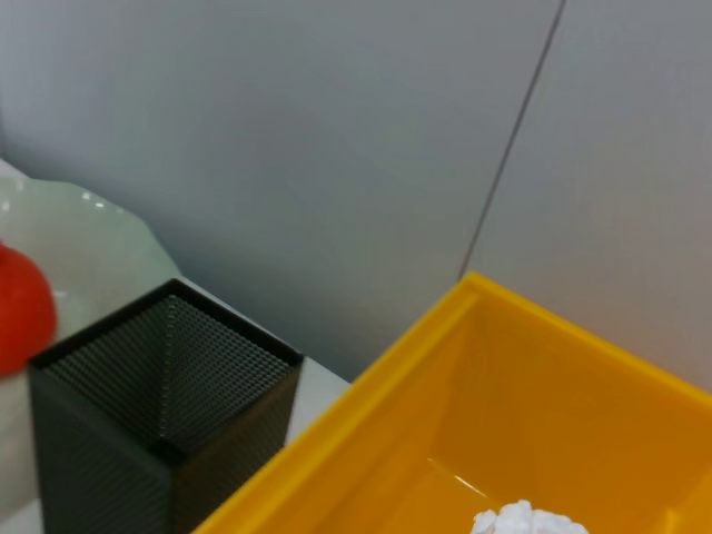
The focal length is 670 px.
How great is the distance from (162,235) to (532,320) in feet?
0.967

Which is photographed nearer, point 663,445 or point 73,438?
point 73,438

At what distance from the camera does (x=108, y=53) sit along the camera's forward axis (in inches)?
17.79

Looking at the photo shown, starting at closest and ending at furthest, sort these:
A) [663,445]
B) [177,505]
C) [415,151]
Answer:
[177,505], [663,445], [415,151]

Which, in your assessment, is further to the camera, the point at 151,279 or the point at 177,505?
the point at 151,279

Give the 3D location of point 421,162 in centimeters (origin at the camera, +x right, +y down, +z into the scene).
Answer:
(3.1, -5.7, 36.2)

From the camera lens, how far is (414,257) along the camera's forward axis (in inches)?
15.30

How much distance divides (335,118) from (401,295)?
0.111 meters

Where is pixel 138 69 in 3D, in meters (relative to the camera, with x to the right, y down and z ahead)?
(-0.147, -0.130, 0.443)

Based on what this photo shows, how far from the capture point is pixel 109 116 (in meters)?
0.478

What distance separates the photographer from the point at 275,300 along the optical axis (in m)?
0.466

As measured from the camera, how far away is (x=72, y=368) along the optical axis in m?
0.261

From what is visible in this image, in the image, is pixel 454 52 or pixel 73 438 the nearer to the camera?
pixel 73 438

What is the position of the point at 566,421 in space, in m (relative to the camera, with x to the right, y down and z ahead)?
(0.099, 0.075, 0.331)

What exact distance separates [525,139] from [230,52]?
18.4cm

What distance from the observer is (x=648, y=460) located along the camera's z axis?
0.317 m

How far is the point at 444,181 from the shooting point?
1.173 ft

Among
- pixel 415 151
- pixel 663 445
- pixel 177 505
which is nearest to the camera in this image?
pixel 177 505

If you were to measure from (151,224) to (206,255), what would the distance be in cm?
5.3

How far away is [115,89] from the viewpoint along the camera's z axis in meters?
0.463

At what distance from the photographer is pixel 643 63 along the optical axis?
0.284m

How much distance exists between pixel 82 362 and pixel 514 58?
0.228 metres

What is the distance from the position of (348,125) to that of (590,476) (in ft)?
0.731
